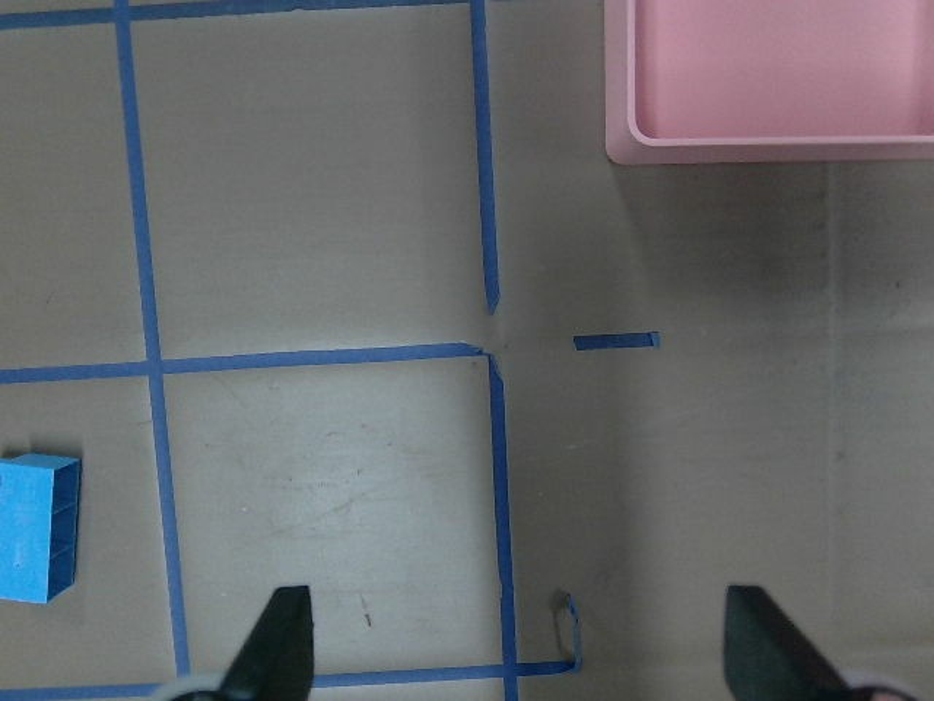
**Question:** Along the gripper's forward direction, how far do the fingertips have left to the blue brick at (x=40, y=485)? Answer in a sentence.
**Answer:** Projected onto the approach axis, the distance from the fingertips to the blue brick at (x=40, y=485) comes to 284 millimetres.

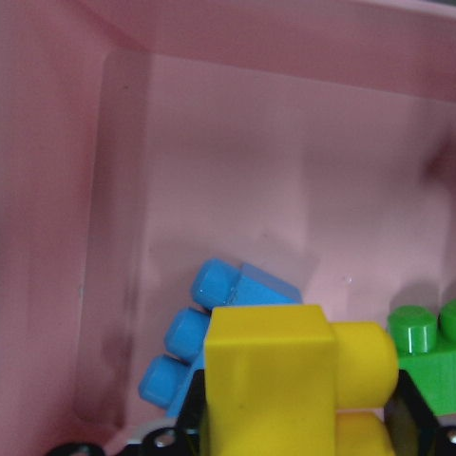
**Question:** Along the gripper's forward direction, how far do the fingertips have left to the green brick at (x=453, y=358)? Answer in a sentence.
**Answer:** Projected onto the approach axis, the distance from the fingertips to the green brick at (x=453, y=358) comes to 78 millimetres.

